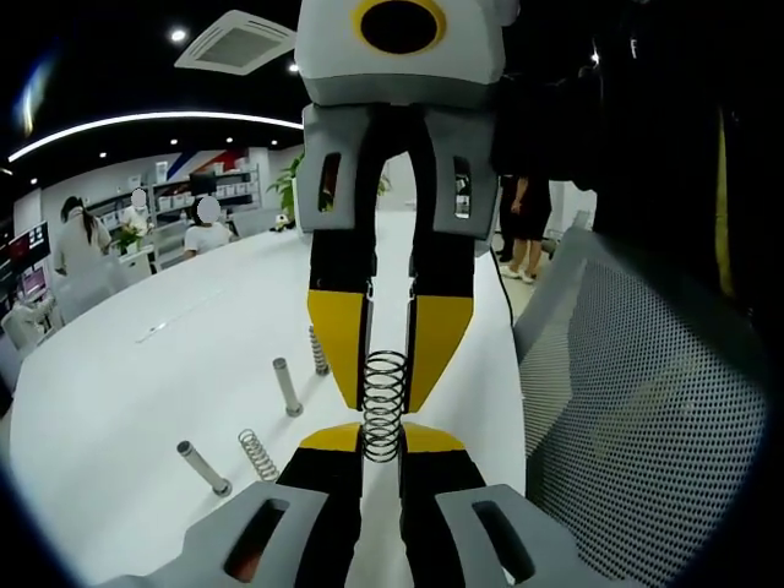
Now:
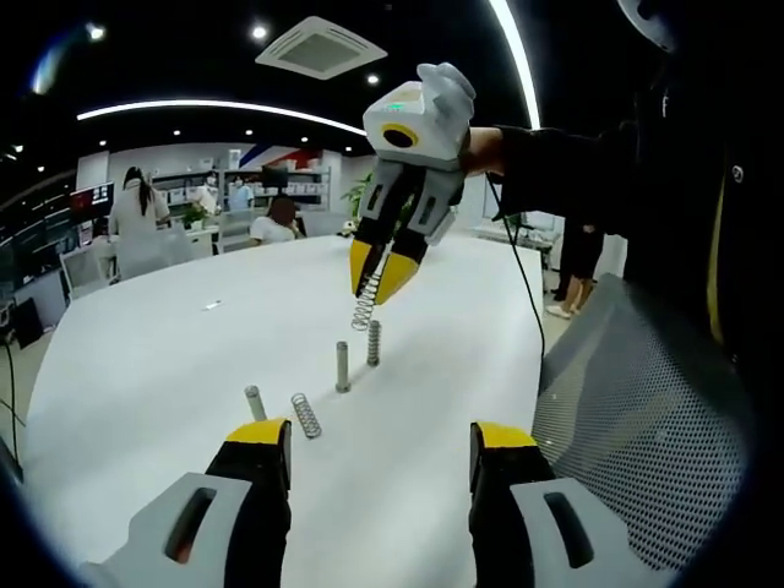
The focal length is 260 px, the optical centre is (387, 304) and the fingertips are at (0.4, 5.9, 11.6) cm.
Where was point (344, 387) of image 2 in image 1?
[296, 409]
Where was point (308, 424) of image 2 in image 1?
[261, 465]
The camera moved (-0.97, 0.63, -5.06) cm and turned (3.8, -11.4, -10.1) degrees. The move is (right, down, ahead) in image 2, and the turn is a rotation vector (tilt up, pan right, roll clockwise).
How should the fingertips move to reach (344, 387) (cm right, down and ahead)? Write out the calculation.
Match in image 1: (296, 409)
Lens distortion: too large to triangulate
Estimated depth ~ 26.9 cm
Right of the camera ~ -4.6 cm
Down from the camera ~ 9.0 cm
Offset = (right, down, depth) - fingertips = (-4.6, 9.0, 26.9) - (0.4, 5.9, 11.6) = (-5.0, 3.1, 15.3) cm
Between the fingers? no
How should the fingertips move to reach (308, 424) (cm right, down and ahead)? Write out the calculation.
Match in image 1: (261, 465)
Lens distortion: too large to triangulate
Estimated depth ~ 21.5 cm
Right of the camera ~ -7.4 cm
Down from the camera ~ 11.1 cm
Offset = (right, down, depth) - fingertips = (-7.4, 11.1, 21.5) - (0.4, 5.9, 11.6) = (-7.8, 5.2, 9.9) cm
Between the fingers? no
